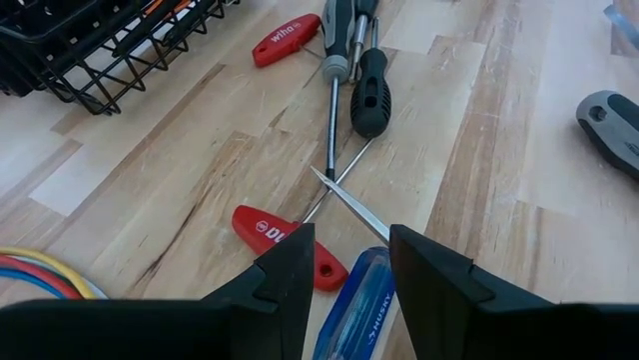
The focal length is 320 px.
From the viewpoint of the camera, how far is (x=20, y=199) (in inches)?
9.04

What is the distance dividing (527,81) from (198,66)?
0.280 metres

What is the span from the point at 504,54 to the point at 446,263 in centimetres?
26.4

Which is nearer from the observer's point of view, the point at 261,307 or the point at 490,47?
the point at 261,307

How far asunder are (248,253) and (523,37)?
291 millimetres

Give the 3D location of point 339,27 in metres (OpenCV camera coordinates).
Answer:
(0.014, -0.131, 0.271)

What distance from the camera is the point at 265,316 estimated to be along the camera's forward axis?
52 millimetres

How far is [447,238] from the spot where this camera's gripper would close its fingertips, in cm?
10.0

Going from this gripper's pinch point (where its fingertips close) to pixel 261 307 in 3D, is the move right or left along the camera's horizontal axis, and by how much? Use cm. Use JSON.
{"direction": "left", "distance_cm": 2.1}

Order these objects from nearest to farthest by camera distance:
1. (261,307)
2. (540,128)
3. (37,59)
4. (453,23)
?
(261,307), (540,128), (37,59), (453,23)

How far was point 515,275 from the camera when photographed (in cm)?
17.1

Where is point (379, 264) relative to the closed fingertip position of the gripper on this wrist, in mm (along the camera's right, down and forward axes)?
(19, 22, 54)

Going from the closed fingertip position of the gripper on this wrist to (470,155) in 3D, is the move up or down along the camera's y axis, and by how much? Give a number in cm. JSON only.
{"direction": "up", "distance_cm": 3.8}

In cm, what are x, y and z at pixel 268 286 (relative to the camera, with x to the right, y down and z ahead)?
(-1.1, 2.1, 6.4)

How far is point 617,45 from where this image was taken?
0.264 metres

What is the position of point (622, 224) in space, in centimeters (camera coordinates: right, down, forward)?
(17.0, 2.3, 18.1)

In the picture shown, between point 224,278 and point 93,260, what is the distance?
8.7cm

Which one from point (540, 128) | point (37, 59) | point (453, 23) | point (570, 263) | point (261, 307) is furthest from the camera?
point (453, 23)

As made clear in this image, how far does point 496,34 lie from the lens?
28.5 centimetres

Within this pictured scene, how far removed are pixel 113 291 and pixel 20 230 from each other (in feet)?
0.301

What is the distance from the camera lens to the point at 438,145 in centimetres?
22.3

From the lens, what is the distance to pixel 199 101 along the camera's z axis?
27.0 cm

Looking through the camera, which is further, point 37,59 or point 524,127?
point 37,59

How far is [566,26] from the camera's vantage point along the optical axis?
0.930 feet

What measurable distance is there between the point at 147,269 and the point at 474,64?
28.5cm

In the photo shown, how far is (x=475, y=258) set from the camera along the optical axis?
0.585 feet

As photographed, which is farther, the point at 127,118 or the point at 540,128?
the point at 127,118
